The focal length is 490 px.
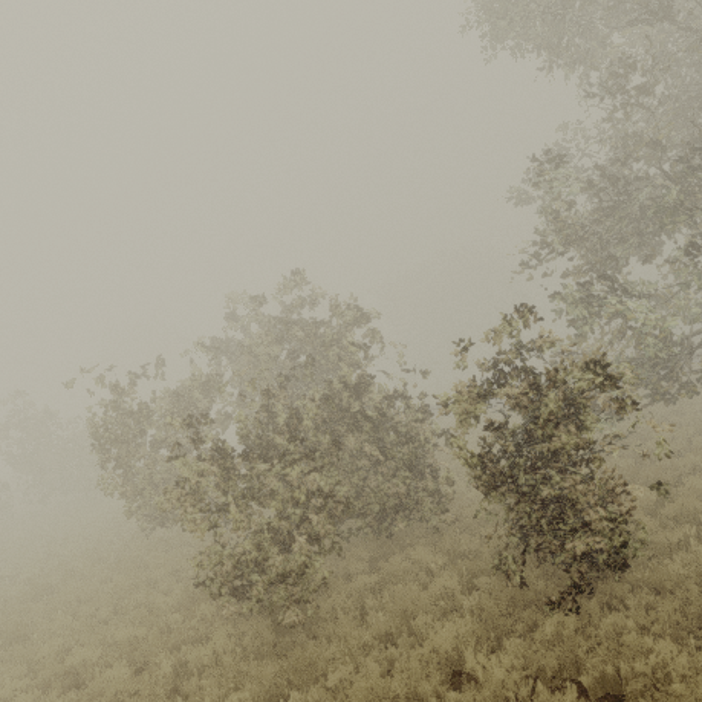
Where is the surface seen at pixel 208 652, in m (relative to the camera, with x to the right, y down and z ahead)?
(-2.26, 4.74, 7.39)

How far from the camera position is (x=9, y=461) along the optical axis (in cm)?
2610

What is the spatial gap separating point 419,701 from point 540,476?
3.46 metres

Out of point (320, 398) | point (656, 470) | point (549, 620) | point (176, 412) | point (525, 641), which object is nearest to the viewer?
point (549, 620)

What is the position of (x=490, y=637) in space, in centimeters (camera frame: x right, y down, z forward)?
(191, 401, 696)

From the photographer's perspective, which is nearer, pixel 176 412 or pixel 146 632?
pixel 146 632

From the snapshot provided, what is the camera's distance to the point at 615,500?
271 inches

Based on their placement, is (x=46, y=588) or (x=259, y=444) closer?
(x=259, y=444)

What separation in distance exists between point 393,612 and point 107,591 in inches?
321

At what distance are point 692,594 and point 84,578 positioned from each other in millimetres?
14170

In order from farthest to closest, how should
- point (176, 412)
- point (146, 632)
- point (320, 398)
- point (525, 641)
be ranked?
1. point (176, 412)
2. point (320, 398)
3. point (146, 632)
4. point (525, 641)

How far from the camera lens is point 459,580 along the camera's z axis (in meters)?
8.77

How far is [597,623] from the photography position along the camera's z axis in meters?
6.80

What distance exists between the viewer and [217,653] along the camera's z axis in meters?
7.55

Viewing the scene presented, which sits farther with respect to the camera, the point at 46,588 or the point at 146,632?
the point at 46,588

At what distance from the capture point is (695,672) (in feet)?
17.2

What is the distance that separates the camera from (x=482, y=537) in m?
10.7

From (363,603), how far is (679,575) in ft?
16.5

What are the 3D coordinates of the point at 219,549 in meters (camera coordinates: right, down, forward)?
(-2.22, 3.31, 7.88)

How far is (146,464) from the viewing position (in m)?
12.1

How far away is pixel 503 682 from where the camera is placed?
18.7ft
